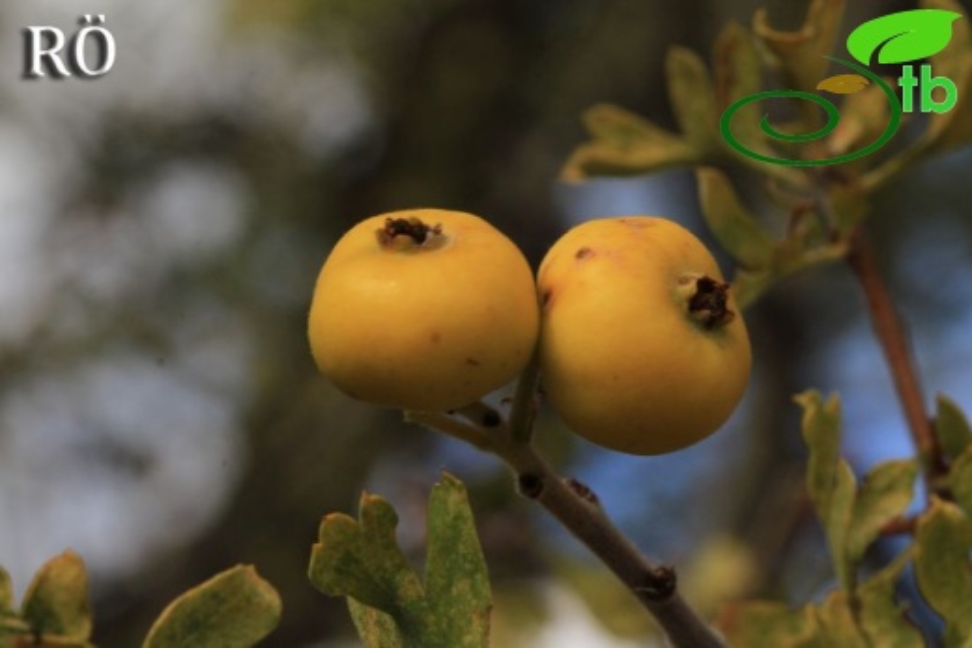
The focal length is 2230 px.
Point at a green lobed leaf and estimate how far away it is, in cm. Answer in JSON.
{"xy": [829, 478], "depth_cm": 22.9}
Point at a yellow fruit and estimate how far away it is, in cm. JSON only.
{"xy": [640, 335], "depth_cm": 19.3}
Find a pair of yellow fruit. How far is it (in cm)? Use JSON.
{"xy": [578, 314], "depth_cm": 19.3}
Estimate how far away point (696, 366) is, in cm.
19.4
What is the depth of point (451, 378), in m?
0.190
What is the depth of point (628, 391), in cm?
19.3
